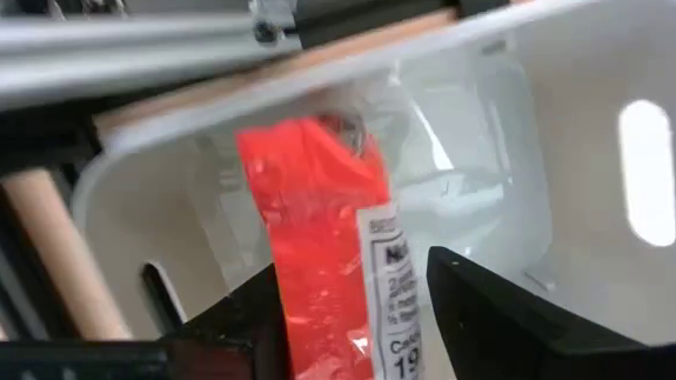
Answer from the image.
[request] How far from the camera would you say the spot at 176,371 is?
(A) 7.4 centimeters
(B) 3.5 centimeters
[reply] B
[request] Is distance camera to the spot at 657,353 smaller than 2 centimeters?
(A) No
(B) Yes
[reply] A
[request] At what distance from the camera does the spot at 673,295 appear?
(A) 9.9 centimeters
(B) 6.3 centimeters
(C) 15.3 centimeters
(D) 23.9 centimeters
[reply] D
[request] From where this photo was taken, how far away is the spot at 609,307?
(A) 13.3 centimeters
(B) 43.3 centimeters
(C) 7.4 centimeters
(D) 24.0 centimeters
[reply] D
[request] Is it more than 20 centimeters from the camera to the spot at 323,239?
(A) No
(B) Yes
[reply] A
